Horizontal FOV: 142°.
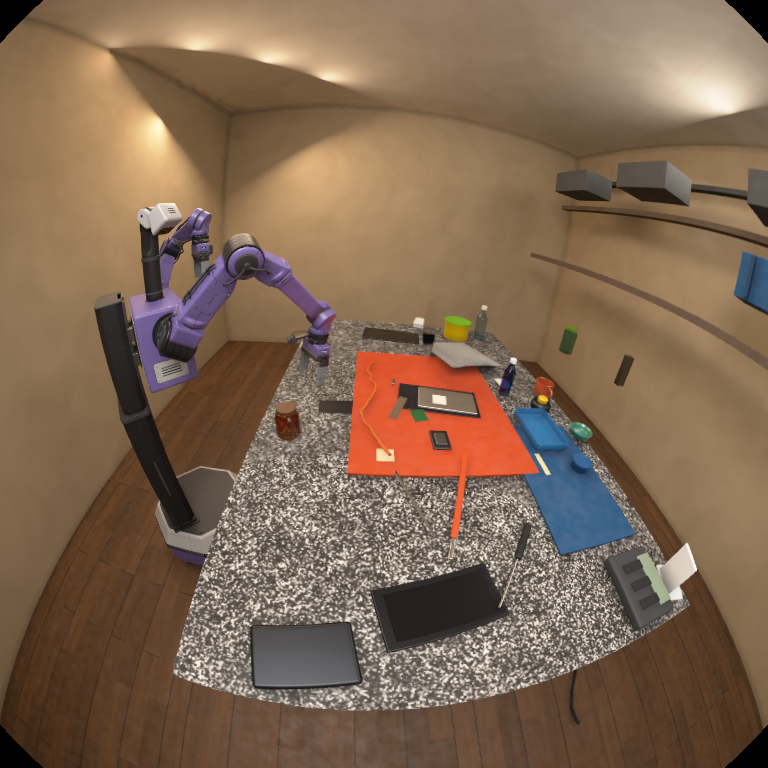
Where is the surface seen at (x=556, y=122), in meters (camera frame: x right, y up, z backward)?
(1.508, 2.286, -1.711)

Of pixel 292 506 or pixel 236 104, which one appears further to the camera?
pixel 236 104

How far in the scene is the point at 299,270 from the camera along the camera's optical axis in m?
3.024

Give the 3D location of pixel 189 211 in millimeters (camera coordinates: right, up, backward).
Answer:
(-1694, 1502, -2029)

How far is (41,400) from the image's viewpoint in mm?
849

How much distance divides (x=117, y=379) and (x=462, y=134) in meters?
3.398

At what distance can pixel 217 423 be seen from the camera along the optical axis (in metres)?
2.043

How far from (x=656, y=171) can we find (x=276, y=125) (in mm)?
3225

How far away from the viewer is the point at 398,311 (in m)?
3.299

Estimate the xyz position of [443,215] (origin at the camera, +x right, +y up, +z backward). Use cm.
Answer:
(60.5, 171.5, -279.1)

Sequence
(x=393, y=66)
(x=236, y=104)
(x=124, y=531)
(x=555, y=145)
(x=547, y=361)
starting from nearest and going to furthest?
(x=124, y=531) → (x=393, y=66) → (x=236, y=104) → (x=555, y=145) → (x=547, y=361)

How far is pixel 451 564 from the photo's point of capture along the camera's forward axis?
58.7 centimetres

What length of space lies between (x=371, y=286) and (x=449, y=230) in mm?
1017

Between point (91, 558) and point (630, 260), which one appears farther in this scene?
point (630, 260)

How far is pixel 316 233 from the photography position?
284.1 centimetres

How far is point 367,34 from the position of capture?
0.958 metres

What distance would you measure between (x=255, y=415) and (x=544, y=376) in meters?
3.082

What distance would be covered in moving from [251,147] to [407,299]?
2.390 m

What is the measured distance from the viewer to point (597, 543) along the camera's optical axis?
0.602m

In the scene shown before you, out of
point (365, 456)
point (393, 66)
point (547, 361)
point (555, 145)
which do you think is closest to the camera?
point (365, 456)

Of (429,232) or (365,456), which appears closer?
(365,456)

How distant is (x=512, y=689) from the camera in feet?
1.071

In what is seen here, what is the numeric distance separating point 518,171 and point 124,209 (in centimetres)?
352.0
